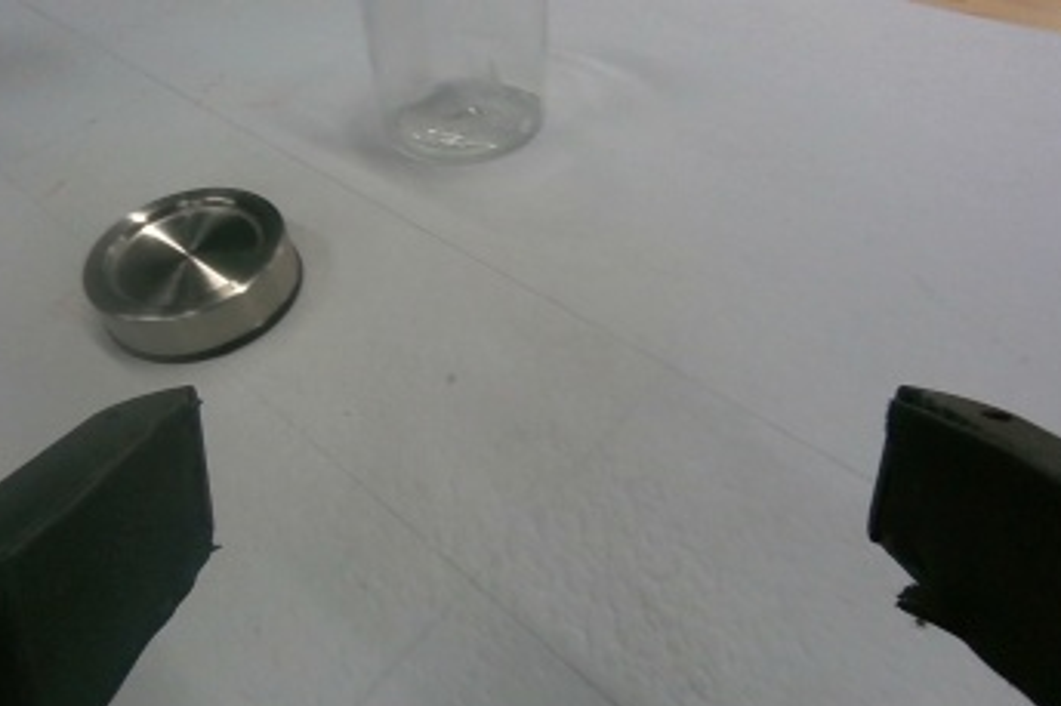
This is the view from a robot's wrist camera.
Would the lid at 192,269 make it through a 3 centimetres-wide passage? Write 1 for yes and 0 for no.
0
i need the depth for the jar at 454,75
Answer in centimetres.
It's about 27.1 centimetres away.
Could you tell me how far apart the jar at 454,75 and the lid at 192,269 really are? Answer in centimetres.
Just about 12.9 centimetres.
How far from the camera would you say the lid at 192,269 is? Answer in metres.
The depth is 0.229 metres.
